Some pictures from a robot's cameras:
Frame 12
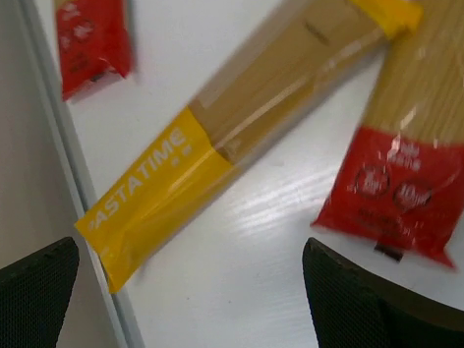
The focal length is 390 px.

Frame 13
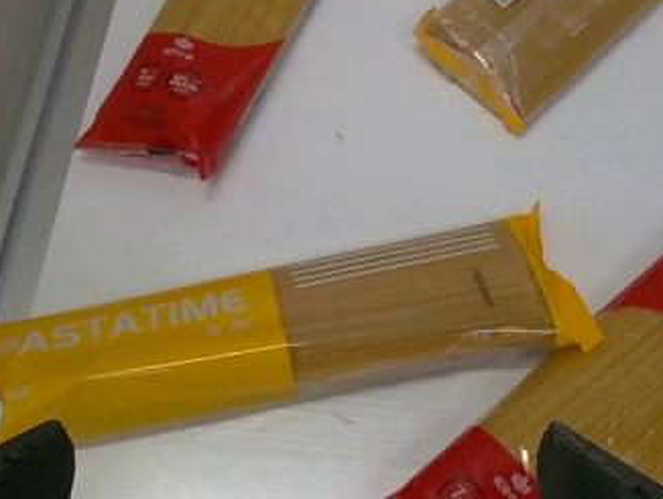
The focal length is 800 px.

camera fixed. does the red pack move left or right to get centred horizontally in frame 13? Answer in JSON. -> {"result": "right"}
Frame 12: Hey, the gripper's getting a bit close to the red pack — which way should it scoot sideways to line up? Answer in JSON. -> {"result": "right"}
